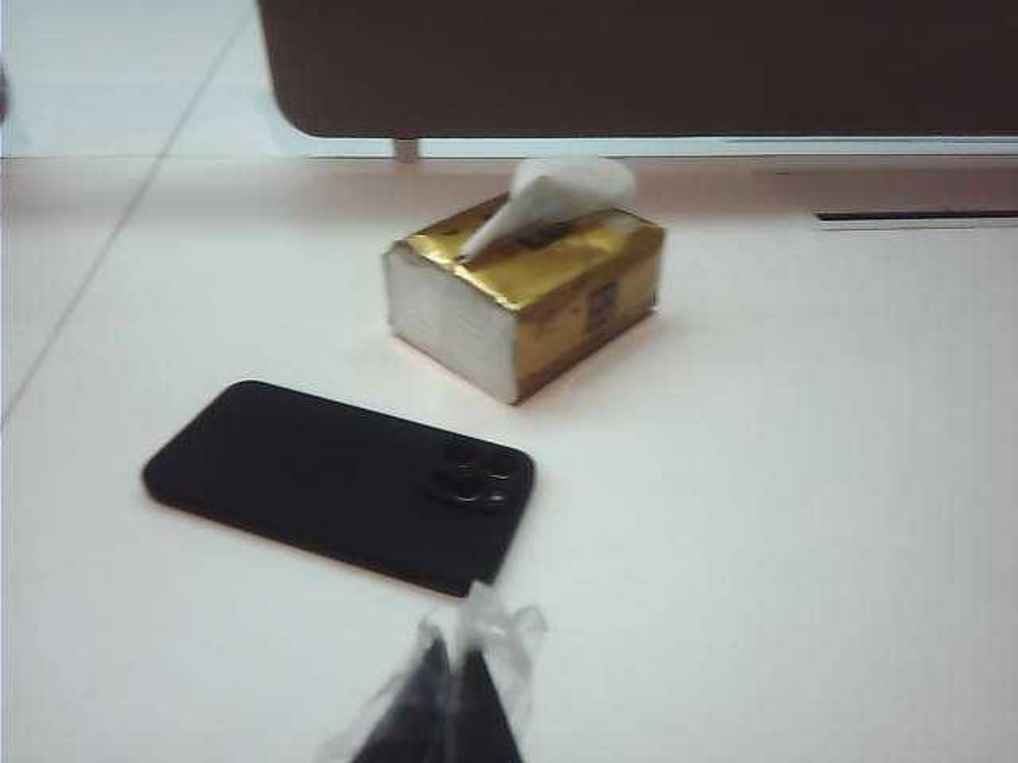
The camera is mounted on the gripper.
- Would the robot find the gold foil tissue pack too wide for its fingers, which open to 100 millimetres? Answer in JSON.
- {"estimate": true}
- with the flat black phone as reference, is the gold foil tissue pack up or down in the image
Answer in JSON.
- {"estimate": "up"}
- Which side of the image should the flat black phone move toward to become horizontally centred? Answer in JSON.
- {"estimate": "right"}
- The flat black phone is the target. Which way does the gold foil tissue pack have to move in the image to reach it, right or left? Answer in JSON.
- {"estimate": "left"}
